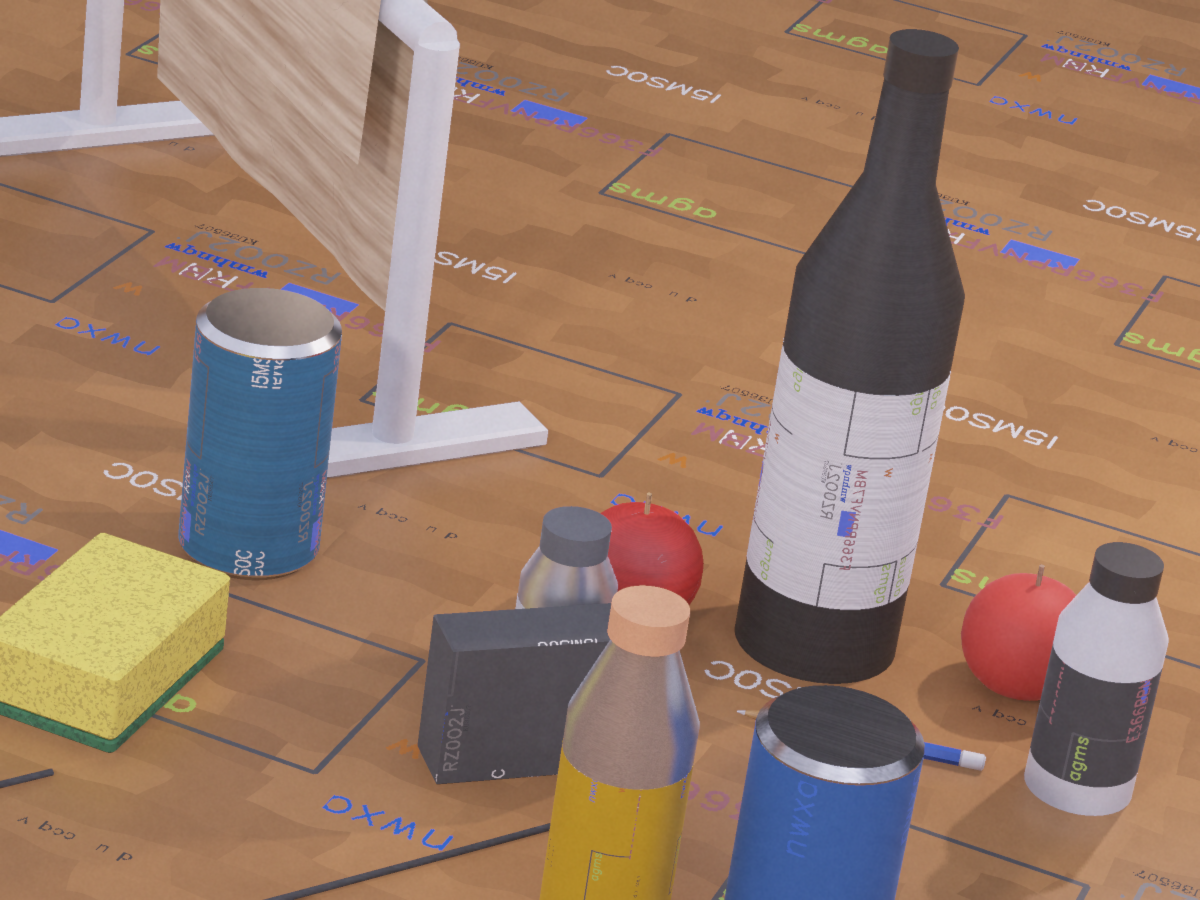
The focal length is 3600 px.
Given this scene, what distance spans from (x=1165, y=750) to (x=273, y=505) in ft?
1.380

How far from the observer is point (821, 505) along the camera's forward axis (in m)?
1.605

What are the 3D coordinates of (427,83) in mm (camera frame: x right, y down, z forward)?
(-80, -171, 1679)

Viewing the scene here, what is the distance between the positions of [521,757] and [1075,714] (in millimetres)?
241

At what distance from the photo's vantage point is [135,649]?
1524 mm

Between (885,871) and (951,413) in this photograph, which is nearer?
(885,871)

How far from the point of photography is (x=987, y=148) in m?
2.225

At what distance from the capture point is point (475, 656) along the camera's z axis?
1.506m

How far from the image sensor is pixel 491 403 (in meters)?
1.845

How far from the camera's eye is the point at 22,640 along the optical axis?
151.9 cm

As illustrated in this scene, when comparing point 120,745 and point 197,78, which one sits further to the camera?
point 197,78

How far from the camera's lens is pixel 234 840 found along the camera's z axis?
1479 mm

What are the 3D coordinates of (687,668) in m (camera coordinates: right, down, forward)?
(0.040, 0.100, 1.643)

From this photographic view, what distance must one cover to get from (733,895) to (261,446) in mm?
344

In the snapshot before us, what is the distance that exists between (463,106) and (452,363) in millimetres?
341

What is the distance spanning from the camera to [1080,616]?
1.548 metres

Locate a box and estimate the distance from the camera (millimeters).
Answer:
(505, 689), 1520 millimeters

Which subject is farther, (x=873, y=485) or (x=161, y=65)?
(x=161, y=65)
